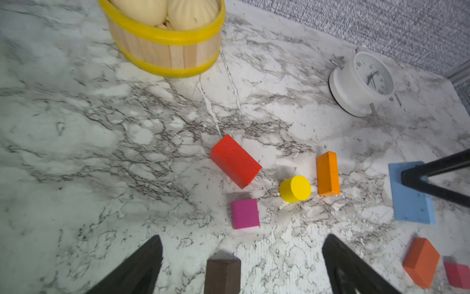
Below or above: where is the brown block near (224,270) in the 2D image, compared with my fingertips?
below
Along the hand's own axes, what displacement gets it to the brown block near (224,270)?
left 0.017 meters / down 0.089 meters / forward 0.038 meters
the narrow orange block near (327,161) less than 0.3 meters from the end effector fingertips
yes
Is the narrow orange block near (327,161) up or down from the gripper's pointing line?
down
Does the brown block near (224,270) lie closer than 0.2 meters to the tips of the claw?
yes
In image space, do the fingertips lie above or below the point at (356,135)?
below
